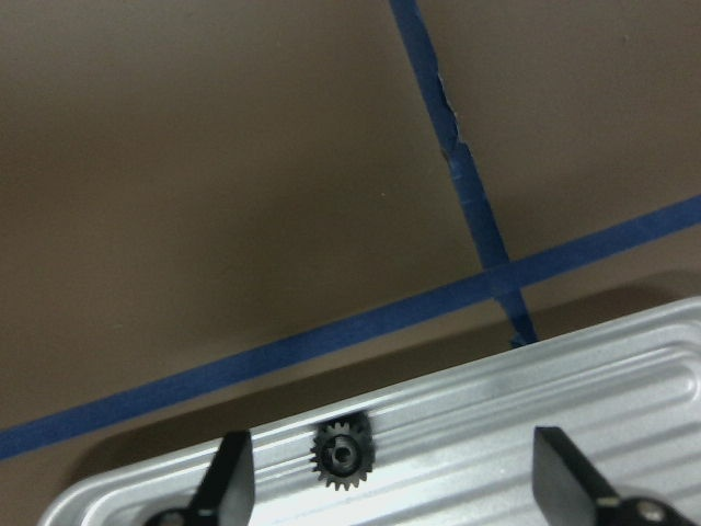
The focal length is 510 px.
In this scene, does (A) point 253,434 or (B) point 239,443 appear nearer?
(B) point 239,443

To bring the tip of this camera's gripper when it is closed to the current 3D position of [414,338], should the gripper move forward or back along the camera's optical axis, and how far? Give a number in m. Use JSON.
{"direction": "forward", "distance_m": 0.022}

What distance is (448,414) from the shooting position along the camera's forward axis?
0.18m

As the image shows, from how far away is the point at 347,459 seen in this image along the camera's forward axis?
0.553ft

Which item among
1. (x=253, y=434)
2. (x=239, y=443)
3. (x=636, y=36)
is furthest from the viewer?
(x=636, y=36)

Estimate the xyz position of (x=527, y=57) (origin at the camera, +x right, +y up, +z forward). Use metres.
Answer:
(0.066, 0.078, 0.192)

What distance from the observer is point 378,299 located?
184mm

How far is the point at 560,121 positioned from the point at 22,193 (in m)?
0.20

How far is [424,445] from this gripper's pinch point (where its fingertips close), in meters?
0.02

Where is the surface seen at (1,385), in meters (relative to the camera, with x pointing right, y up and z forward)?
(-0.127, -0.044, 0.183)

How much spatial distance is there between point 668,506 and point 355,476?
9.1 centimetres

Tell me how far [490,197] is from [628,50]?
78 mm

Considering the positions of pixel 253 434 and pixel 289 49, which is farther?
pixel 289 49

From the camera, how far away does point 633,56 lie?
0.629 feet

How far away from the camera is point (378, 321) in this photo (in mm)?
183

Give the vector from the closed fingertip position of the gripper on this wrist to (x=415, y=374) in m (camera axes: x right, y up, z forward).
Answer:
(0.011, 0.018, 0.021)

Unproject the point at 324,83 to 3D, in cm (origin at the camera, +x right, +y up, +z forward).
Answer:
(-1.1, 6.7, 19.2)

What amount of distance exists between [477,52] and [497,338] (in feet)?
0.35

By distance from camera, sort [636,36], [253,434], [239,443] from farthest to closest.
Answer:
[636,36]
[253,434]
[239,443]

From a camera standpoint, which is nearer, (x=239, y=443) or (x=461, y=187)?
(x=239, y=443)

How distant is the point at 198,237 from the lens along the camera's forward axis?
0.19 metres

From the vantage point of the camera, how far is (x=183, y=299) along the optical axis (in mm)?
185

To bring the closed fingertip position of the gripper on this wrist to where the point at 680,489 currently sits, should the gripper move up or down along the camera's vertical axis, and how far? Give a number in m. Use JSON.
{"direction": "down", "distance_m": 0.021}

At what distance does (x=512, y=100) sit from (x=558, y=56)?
2.5cm

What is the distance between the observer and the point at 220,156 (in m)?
0.19

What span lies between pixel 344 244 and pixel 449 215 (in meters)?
0.04

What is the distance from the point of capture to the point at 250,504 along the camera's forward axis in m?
0.14
